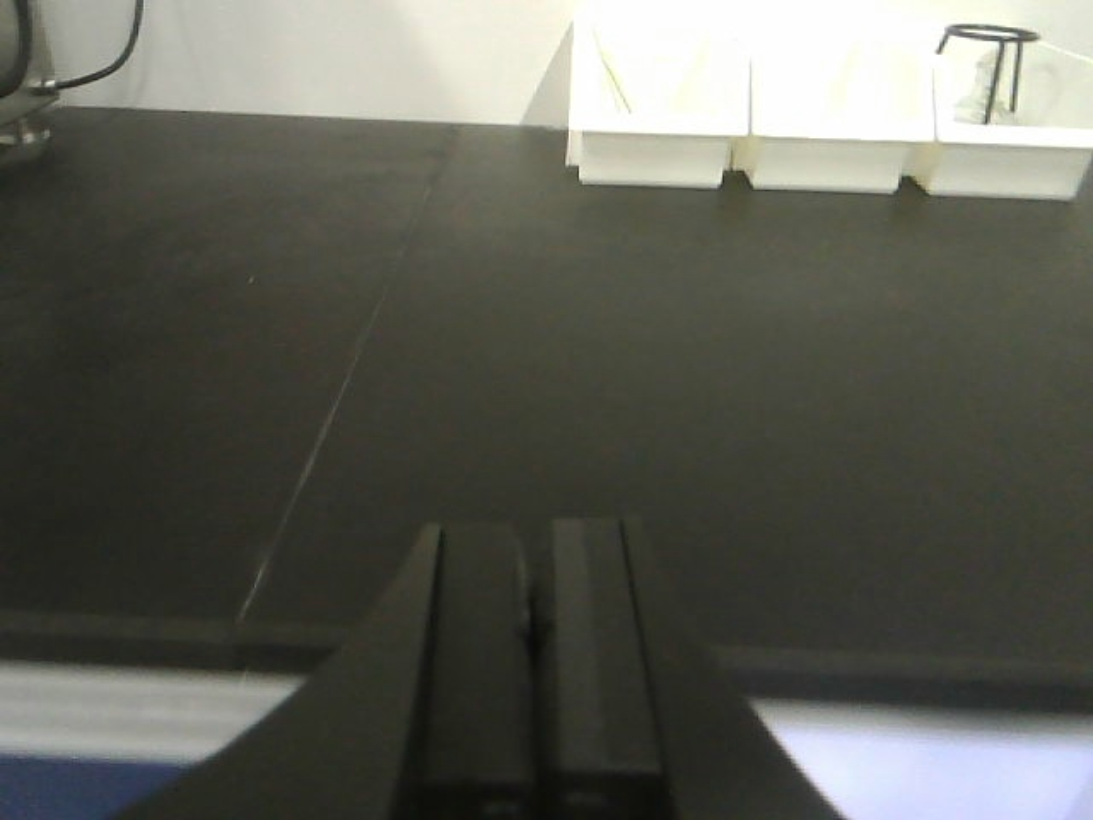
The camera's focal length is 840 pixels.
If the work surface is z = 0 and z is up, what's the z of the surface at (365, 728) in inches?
7.2 in
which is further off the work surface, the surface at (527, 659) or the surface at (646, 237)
the surface at (527, 659)
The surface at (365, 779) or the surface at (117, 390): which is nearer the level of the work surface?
the surface at (117, 390)
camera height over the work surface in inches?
9.8 in
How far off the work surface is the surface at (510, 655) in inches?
6.9 in
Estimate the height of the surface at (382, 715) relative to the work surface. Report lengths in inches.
7.2 in
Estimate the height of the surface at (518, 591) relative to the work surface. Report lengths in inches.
6.9 in
